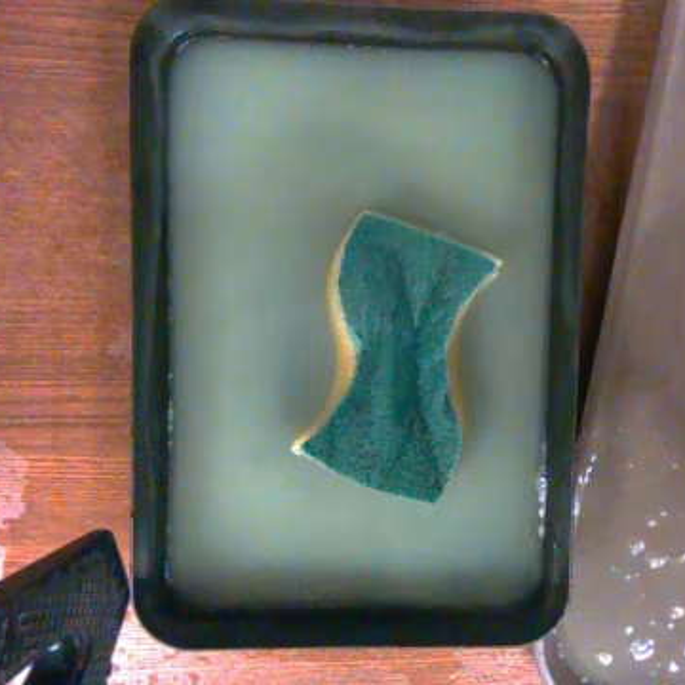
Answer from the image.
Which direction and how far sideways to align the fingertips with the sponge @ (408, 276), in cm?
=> Lining my fingers up with the sponge @ (408, 276) takes a sideways move of 1.1 cm left.
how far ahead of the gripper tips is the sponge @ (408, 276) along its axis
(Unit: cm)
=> The axial distance from the jaws to the sponge @ (408, 276) is 18.7 cm.
